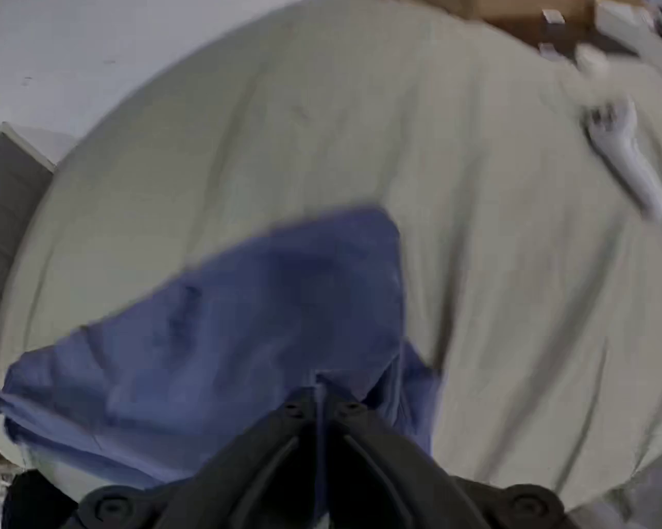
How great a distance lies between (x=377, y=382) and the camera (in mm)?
155

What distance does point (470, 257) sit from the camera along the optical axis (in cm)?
18.7

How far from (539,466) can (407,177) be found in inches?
9.04

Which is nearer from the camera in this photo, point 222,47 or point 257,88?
point 257,88

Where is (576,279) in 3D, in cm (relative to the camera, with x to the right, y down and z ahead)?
(16.9, 0.9, 15.6)

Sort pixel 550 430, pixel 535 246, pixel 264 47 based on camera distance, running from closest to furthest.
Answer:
pixel 550 430
pixel 535 246
pixel 264 47

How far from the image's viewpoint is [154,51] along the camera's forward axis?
713 mm

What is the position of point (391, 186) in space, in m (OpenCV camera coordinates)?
(0.050, -0.064, 0.231)

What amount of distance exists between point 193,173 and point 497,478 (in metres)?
0.414

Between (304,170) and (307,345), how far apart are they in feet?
0.540

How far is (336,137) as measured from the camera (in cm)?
27.7

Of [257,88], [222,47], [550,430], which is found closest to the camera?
[550,430]

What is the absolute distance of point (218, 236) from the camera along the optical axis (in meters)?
0.261

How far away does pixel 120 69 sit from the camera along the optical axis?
0.713 metres

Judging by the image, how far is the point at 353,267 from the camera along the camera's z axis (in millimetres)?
201

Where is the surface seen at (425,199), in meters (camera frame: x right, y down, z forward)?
(0.074, -0.051, 0.217)

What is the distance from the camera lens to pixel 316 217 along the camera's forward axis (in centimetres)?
23.6

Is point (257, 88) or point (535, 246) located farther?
point (257, 88)

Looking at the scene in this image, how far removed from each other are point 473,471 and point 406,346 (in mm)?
89

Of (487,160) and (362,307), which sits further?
(487,160)

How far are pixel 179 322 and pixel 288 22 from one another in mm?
688

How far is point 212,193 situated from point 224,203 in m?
0.031

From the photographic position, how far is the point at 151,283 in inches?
10.41
